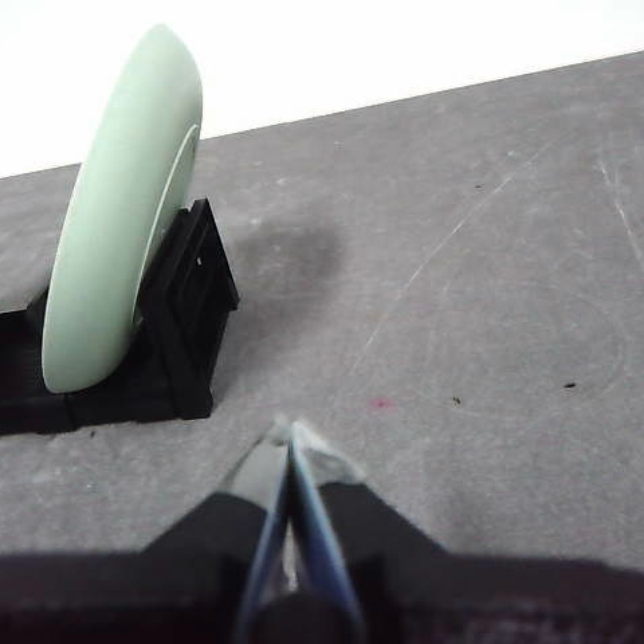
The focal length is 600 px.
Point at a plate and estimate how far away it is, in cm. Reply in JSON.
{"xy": [129, 193], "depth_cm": 24.4}
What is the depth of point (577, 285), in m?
0.352
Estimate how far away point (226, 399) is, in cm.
33.8
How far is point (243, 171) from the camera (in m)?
0.635
